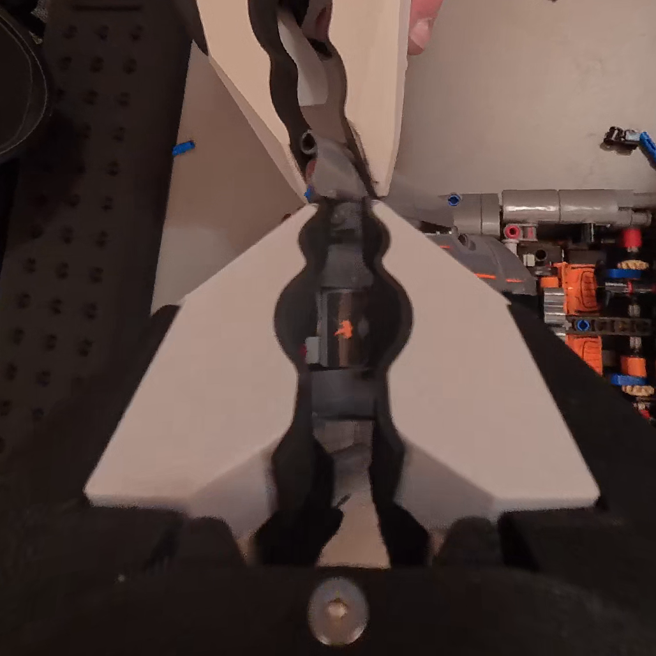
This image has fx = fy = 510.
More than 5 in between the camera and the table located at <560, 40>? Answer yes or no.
yes
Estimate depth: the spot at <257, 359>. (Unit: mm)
roughly 85 mm
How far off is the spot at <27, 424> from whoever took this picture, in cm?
roughly 31.9 cm
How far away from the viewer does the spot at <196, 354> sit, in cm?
roughly 8.6 cm
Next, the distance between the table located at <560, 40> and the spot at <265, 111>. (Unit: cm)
roughly 19.8 cm
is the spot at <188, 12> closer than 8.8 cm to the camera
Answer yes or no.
no
